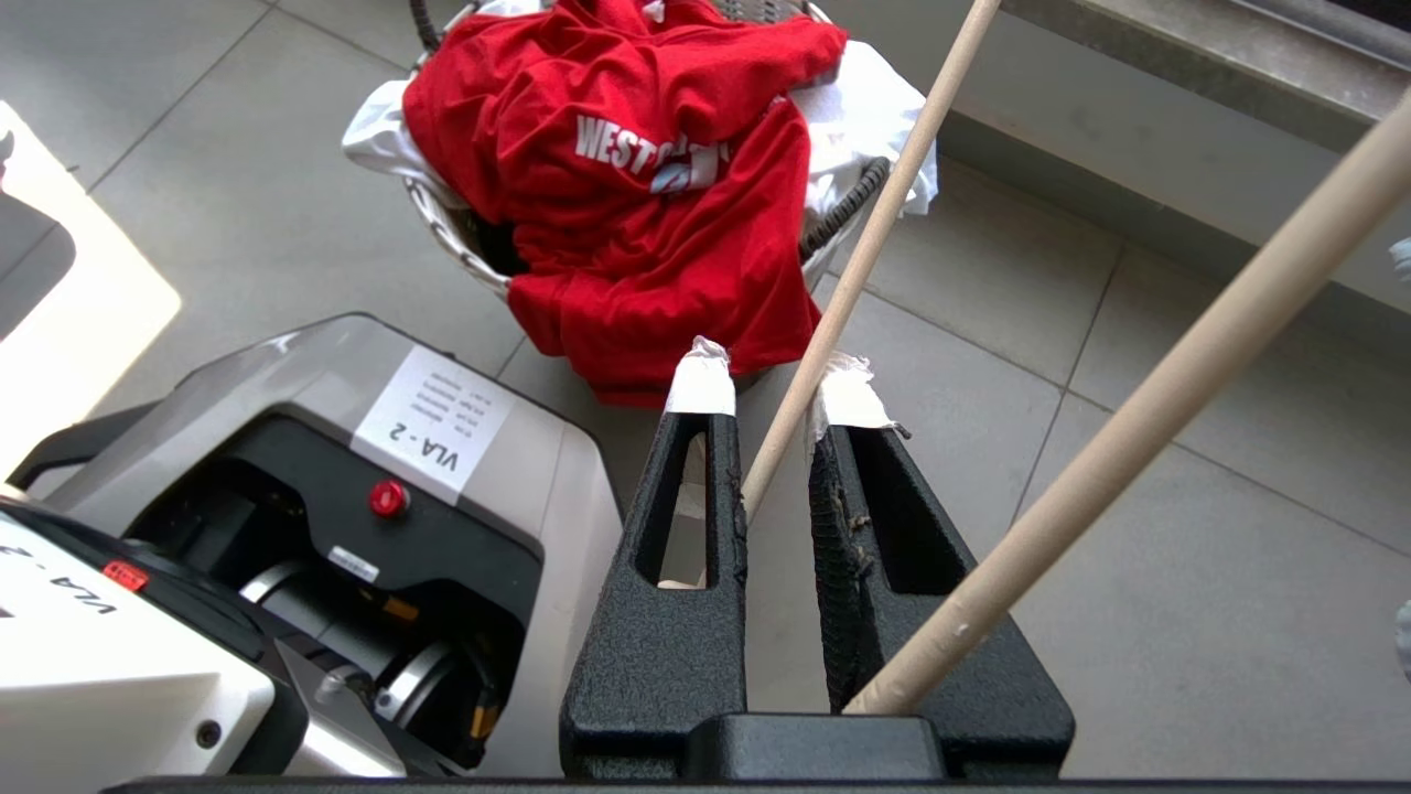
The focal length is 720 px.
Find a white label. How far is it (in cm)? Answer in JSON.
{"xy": [433, 420], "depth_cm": 56.5}
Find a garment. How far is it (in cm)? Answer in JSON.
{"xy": [604, 125], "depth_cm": 47.7}
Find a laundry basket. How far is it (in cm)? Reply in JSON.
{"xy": [463, 233], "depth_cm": 56.5}
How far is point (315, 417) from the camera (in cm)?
56.6
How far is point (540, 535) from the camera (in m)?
0.540
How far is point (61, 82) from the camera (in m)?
0.951
